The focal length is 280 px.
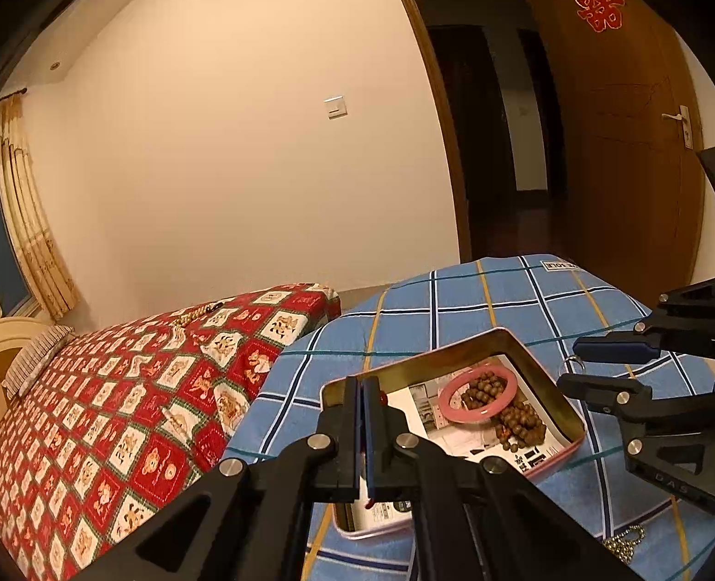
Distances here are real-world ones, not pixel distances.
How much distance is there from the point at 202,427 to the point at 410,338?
291mm

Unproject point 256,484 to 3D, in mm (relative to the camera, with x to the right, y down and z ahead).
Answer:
(-28, 52, 60)

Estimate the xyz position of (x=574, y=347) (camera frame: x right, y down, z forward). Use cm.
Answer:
(13.4, 3.2, 13.4)

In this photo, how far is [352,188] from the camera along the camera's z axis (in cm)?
127.3

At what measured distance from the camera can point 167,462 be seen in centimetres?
24.1

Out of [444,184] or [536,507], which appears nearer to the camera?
[536,507]

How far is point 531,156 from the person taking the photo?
7.837ft

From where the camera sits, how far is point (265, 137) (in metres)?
1.170

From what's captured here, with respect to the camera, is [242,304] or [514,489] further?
[242,304]

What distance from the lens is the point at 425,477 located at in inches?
2.33

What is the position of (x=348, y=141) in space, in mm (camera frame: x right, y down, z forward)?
(-43, -680, 1164)

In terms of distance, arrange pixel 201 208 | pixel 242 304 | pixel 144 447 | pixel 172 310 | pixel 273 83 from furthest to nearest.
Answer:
1. pixel 172 310
2. pixel 201 208
3. pixel 273 83
4. pixel 242 304
5. pixel 144 447

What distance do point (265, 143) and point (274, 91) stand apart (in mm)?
272

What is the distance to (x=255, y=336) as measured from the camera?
450mm

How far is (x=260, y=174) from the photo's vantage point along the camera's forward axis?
4.139 feet

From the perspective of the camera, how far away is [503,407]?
0.649ft

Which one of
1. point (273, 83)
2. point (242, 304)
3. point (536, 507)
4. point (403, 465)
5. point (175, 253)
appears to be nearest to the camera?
point (536, 507)

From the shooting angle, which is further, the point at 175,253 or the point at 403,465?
the point at 175,253

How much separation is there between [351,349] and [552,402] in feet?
0.782

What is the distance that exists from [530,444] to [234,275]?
5.407 ft

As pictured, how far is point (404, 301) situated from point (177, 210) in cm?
155.5

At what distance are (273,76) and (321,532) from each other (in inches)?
60.11

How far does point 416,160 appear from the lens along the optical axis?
3.870 ft
